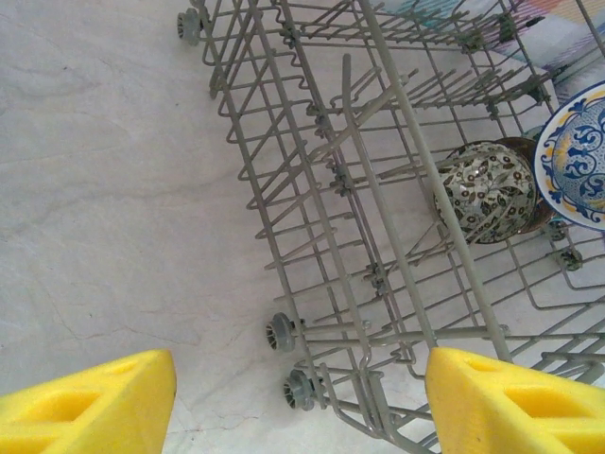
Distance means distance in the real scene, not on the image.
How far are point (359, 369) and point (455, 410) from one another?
14.9cm

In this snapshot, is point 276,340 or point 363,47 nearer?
point 276,340

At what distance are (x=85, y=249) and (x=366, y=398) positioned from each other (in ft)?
0.82

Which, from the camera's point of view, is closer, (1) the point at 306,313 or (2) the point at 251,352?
(2) the point at 251,352

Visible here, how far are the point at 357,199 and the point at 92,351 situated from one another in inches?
11.55

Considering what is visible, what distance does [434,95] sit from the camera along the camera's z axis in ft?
1.68

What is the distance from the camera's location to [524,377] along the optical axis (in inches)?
2.84

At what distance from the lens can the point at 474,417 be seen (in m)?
0.07

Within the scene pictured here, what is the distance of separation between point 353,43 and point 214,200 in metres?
0.32

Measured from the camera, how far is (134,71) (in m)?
0.38

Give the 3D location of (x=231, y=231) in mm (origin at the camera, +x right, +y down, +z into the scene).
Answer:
(-65, 3, 365)

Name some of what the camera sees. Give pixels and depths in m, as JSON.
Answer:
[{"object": "dark floral bowl", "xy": [487, 189], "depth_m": 0.407}]

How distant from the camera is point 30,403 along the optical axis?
0.07 m

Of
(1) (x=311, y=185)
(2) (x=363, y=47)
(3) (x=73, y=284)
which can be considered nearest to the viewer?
(1) (x=311, y=185)

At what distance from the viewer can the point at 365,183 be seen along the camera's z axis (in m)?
0.45

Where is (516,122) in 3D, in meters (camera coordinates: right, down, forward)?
(0.342, -0.165, 0.573)

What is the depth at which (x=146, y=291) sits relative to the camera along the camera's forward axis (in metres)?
0.32

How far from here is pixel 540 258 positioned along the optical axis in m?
0.53
